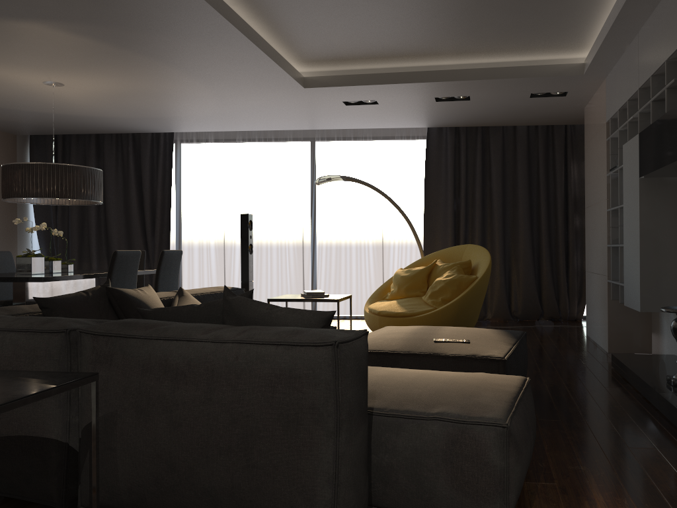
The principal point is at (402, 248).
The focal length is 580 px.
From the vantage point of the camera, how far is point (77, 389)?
2.16m

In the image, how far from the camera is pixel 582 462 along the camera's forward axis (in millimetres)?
2602

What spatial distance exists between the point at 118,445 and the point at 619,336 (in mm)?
4407

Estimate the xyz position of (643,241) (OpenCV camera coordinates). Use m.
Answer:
(1.73, -0.05, 4.16)

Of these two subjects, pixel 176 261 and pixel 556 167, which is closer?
pixel 176 261

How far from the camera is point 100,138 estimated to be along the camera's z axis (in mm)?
7963

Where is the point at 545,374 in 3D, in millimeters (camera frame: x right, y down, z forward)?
(1085, 958, 4429)

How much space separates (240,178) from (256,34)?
12.6 feet

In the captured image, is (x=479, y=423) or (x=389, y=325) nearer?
(x=479, y=423)

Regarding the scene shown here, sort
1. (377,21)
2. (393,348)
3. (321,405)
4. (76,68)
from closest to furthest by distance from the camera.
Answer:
(321,405) < (393,348) < (377,21) < (76,68)

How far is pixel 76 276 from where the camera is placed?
4.87m

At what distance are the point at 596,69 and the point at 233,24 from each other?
3.03 m

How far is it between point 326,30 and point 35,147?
18.5ft

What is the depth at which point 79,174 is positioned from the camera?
5158 millimetres

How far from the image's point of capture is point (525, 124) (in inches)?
286

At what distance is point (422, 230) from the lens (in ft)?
25.9

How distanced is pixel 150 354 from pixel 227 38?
9.67 feet

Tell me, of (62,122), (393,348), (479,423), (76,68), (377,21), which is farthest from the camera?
(62,122)

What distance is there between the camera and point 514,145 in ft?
24.7

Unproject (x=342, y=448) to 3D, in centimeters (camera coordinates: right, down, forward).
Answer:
(-19, 62, 181)

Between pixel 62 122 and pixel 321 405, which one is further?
pixel 62 122

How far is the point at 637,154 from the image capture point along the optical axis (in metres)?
4.22

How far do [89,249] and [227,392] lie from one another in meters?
7.10
